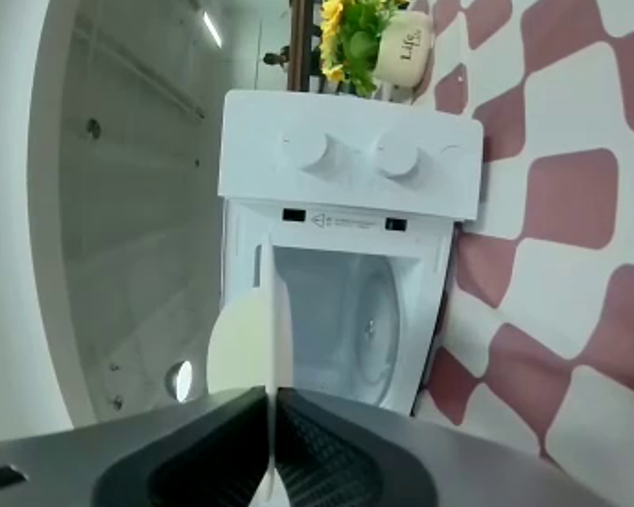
Q: So which is further, the microwave seen at <351, 271> or the surface at <105, 128>?
A: Probably the surface at <105, 128>.
Q: So which is further, the surface at <87, 43> or the surface at <50, 227>?
A: Probably the surface at <87, 43>.
Q: So which is further, the surface at <422, 247> or the surface at <159, 253>?
A: Probably the surface at <159, 253>.
Q: So which is further, the surface at <23, 205> or the surface at <74, 235>?
A: Probably the surface at <74, 235>.
Q: Distance between the surface at <74, 235> and the microwave seen at <351, 271> please
A: My estimate is 301 cm.
Q: Please compute the straight-line distance between the surface at <23, 205> and the surface at <50, 227>.
A: Looks like 18 cm.
Q: Find the real distance, not the image one, between the surface at <159, 253> and the surface at <422, 247>.
A: About 442 cm.
